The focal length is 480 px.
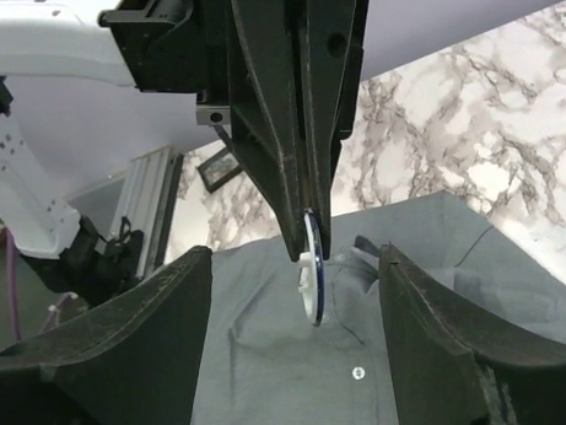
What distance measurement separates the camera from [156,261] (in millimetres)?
722

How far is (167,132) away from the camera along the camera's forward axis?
872 millimetres

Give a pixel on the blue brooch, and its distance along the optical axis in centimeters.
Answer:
(311,270), 17.7 centimeters

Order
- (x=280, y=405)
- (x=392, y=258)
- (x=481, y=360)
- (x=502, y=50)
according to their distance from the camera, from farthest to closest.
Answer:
(x=502, y=50) > (x=280, y=405) > (x=392, y=258) > (x=481, y=360)

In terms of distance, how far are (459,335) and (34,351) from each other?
2.58 inches

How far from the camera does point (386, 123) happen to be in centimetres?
65.9

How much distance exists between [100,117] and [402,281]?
832 millimetres

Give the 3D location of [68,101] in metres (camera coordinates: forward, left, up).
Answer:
(0.820, 0.359, 0.187)

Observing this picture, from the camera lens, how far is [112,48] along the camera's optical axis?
307mm

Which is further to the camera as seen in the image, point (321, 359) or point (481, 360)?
point (321, 359)

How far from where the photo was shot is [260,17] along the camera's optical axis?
177 millimetres

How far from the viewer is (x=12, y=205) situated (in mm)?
523

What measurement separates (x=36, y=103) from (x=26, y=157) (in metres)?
0.371

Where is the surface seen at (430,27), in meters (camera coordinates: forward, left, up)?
(0.705, -0.224, 0.280)

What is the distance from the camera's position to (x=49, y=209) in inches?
21.88

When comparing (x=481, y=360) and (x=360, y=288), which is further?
(x=360, y=288)

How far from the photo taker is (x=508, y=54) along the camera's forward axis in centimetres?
62.5

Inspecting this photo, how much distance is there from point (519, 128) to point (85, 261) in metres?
0.560
